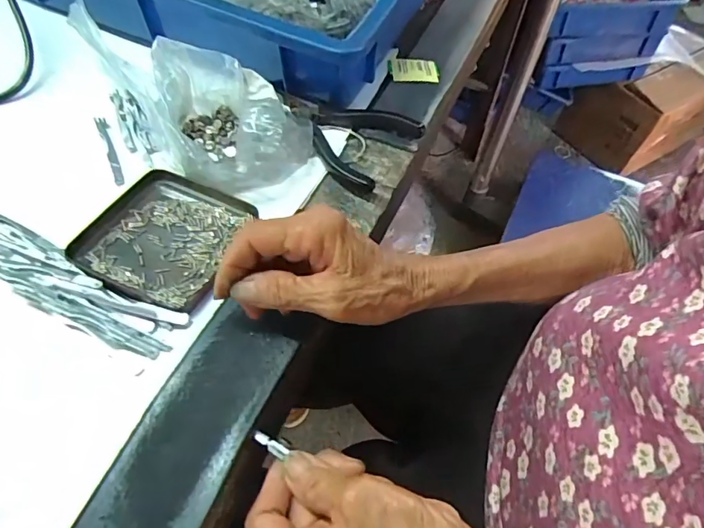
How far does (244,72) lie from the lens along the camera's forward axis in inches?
15.59

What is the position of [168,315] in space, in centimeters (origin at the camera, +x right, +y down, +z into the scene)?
(-11.2, 3.2, 29.4)

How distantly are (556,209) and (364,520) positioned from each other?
3.594 ft

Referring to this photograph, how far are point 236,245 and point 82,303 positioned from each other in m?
0.119

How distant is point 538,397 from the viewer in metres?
0.270

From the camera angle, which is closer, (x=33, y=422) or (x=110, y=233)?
(x=33, y=422)

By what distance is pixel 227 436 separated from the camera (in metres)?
0.249

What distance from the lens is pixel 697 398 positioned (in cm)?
17.4

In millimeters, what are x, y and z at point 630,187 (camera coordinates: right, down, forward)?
(673, -185, 1165)

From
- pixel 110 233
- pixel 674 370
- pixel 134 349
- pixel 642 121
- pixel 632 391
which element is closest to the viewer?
pixel 674 370

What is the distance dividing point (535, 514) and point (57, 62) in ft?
2.194

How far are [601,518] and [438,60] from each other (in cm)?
42.2

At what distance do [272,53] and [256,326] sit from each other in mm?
240

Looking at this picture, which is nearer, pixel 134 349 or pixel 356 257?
pixel 356 257

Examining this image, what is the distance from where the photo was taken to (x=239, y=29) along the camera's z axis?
0.408 metres

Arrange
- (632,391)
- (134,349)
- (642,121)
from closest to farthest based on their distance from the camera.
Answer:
(632,391), (134,349), (642,121)

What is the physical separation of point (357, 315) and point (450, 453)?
207mm

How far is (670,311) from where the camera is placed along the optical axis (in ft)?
0.734

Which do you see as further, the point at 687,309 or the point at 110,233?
the point at 110,233

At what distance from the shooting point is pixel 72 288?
30.5cm

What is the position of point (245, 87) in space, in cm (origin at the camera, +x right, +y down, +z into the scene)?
(-8.9, -14.8, 40.5)

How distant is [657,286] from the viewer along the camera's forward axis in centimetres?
24.2

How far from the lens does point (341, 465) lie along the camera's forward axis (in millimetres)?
249
